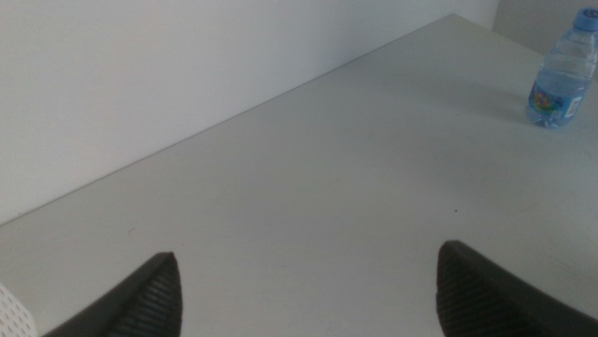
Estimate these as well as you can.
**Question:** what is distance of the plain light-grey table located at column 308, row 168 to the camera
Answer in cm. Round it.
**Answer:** 61 cm.

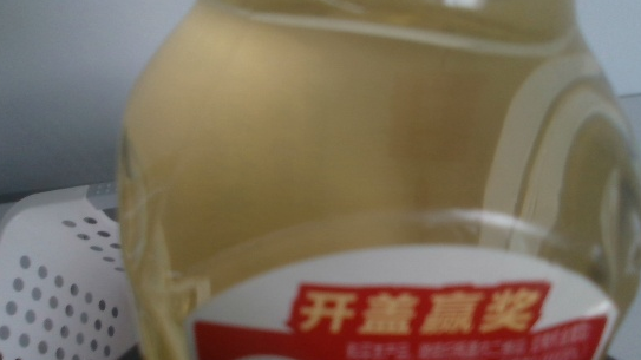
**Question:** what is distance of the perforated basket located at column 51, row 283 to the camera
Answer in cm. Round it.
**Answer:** 37 cm.

